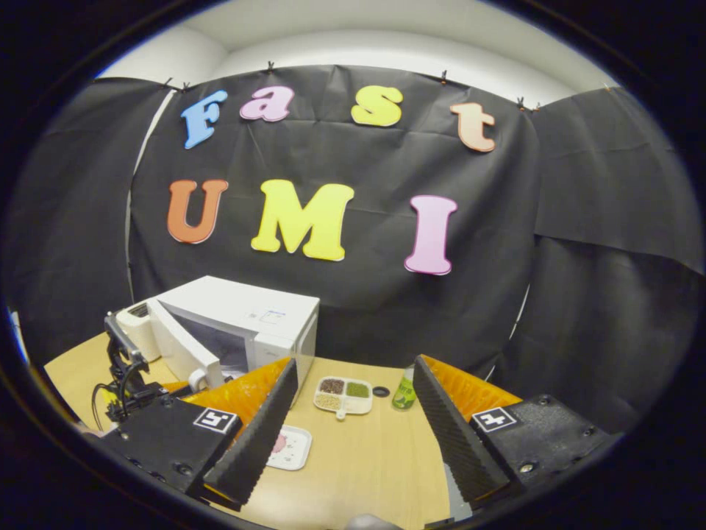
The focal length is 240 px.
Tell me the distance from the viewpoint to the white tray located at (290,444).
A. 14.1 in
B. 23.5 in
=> A. 14.1 in
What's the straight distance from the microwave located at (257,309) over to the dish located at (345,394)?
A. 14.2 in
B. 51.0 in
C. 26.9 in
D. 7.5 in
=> A. 14.2 in
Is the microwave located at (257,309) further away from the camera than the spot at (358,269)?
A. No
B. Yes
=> A. No
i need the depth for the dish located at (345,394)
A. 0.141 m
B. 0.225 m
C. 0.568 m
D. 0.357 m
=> C. 0.568 m
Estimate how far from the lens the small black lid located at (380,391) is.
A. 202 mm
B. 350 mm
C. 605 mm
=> C. 605 mm
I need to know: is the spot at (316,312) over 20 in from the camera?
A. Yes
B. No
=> A. Yes
